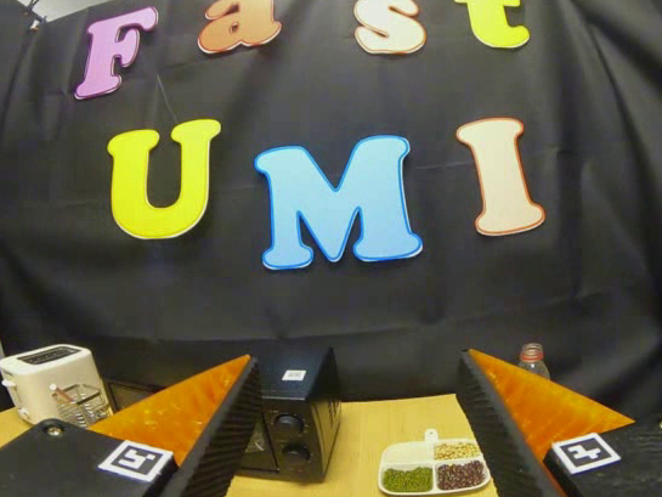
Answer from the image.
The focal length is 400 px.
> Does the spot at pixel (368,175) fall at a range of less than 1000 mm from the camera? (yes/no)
yes
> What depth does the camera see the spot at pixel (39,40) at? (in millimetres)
about 846 mm
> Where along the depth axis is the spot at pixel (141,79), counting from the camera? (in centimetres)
about 85.3 cm
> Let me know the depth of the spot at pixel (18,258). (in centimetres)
about 83.5 cm
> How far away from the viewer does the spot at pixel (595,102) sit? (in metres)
about 0.711 m
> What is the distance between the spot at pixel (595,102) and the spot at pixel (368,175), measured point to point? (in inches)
about 23.3 in
